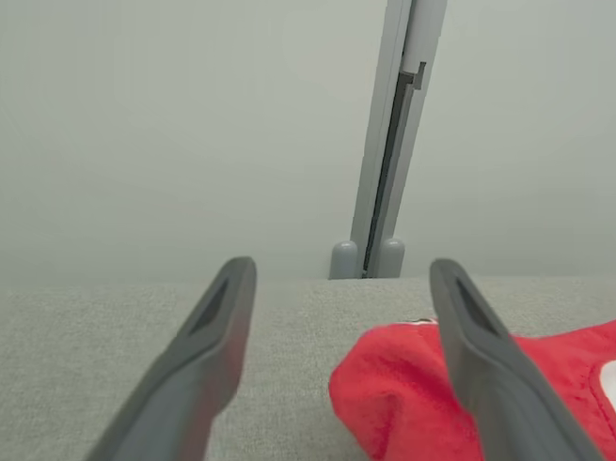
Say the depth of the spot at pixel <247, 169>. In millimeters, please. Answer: about 614 mm
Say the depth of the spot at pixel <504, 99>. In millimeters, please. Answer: about 612 mm
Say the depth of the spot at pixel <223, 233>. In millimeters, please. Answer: about 654 mm
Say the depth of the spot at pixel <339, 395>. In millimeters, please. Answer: about 188 mm
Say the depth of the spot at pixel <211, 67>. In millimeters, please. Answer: about 547 mm
